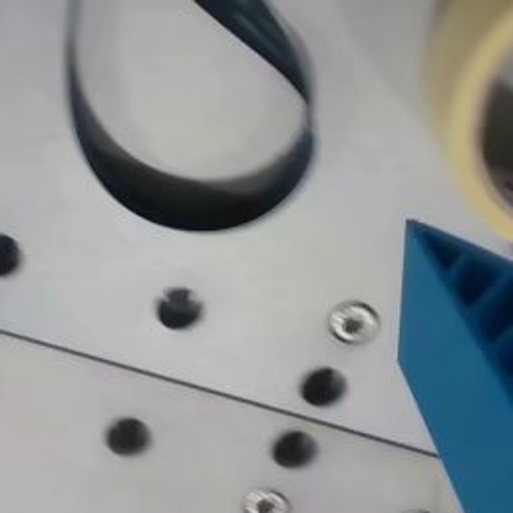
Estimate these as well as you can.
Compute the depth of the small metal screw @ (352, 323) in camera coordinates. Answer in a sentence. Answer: It's about 464 mm away.
